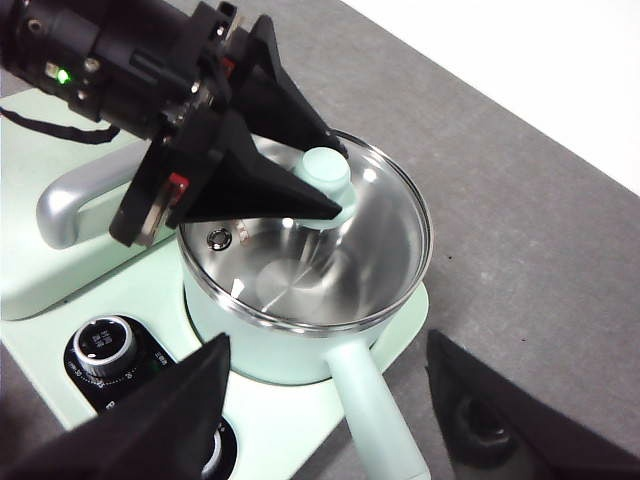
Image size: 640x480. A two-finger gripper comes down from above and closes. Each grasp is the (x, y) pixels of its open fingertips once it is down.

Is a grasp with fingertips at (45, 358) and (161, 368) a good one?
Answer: No

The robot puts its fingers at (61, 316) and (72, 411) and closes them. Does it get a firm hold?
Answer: No

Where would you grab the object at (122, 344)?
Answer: [[60, 367], [149, 326]]

